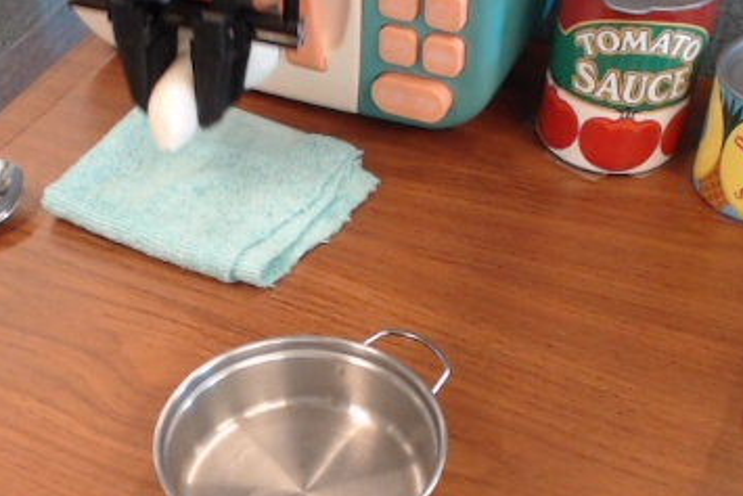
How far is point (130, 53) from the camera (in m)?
0.520
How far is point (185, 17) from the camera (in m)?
0.511
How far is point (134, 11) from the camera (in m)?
0.506
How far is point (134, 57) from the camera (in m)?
0.520
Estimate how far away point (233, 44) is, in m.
0.503
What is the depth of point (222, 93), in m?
0.518
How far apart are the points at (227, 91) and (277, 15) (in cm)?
3.6
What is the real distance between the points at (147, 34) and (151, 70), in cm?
1.7
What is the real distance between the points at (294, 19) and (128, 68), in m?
0.075
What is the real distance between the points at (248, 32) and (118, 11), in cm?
5.3
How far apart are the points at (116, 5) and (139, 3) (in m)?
0.009
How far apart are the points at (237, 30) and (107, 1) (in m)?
0.059
